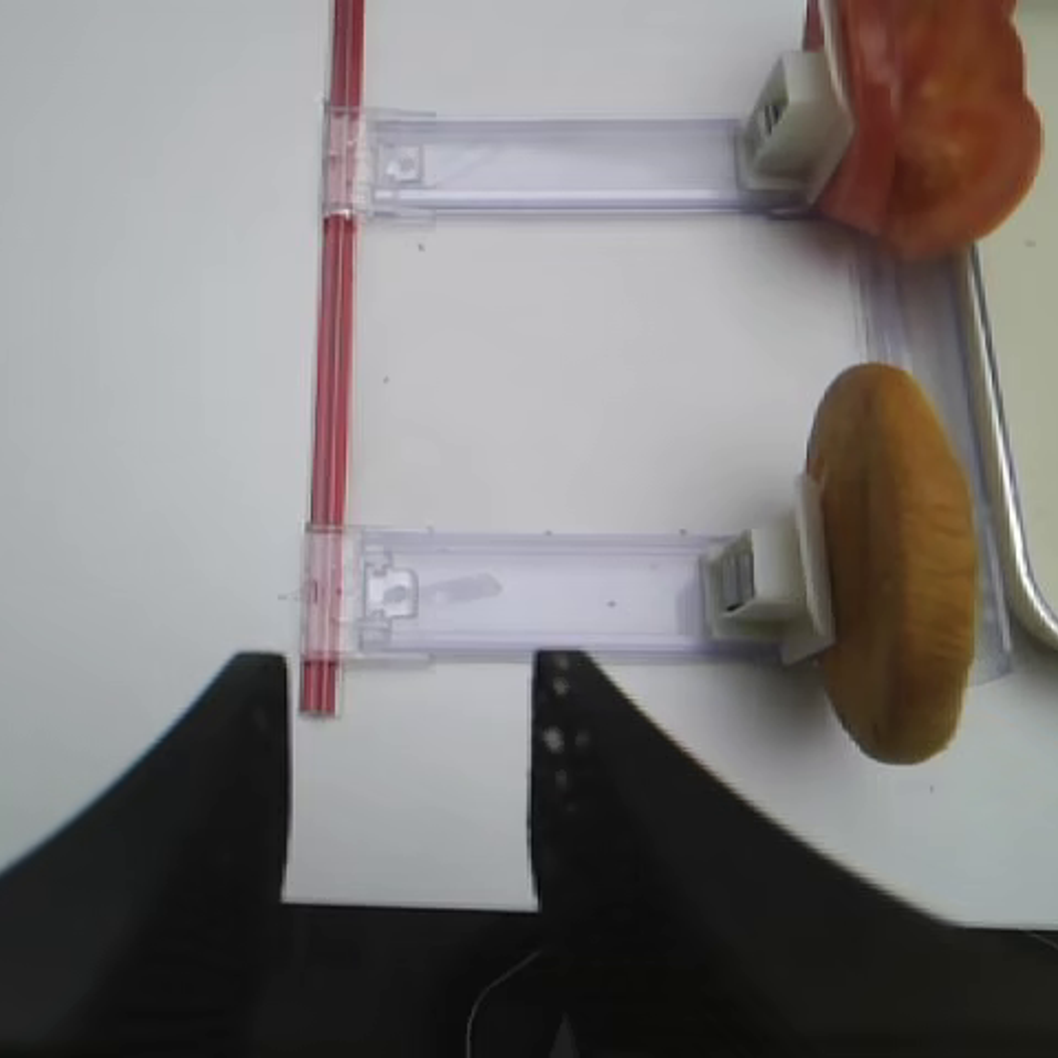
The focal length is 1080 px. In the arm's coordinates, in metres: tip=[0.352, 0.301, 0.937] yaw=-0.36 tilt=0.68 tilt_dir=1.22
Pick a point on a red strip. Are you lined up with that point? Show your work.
Red strip: pixel (340, 230)
Where the gripper would land if it went straight down: (407, 784)
Gap right in the picture ≈ -0.020 m
Gap up in the picture ≈ 0.171 m
Picture right, in the arm's axes = (cos(yaw), sin(yaw)) = (cos(-0.36), sin(-0.36)) = (0.936, -0.352)
Picture up, in the arm's axes = (-sin(yaw), cos(yaw)) = (0.352, 0.936)
Move = gap right × picture right + gap up × picture up = -0.020 × (0.936, -0.352) + 0.171 × (0.352, 0.936) = (0.041, 0.167) m
Target = tip + move = (0.352, 0.301) + (0.041, 0.167) = (0.393, 0.468) m
Length of the move = √(0.041² + 0.167²) = 0.172 m
Lined up (within 0.02 m)? 0.172 ≥ 0.02, so no
